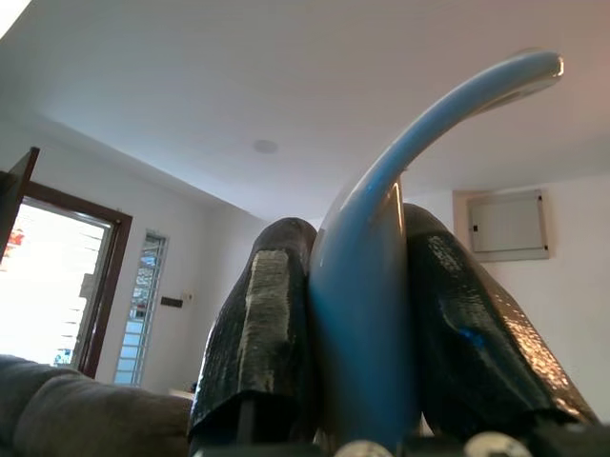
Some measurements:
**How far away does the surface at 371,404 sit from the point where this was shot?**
about 6.6 cm

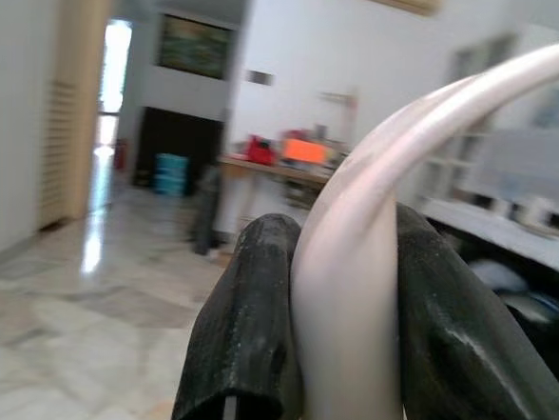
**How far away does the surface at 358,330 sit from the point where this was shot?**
about 6.5 cm

